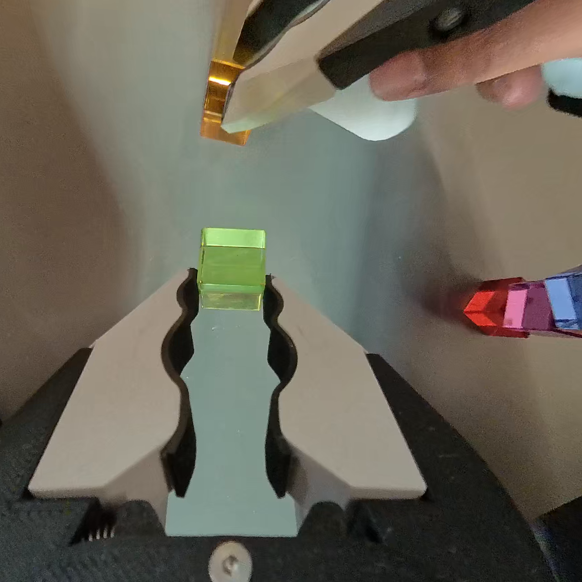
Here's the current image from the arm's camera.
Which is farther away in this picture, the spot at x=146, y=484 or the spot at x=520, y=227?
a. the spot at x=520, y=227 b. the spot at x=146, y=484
a. the spot at x=520, y=227
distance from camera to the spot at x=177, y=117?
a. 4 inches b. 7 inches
b. 7 inches
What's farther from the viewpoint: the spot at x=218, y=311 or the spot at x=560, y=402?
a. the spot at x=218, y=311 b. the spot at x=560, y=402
b. the spot at x=560, y=402
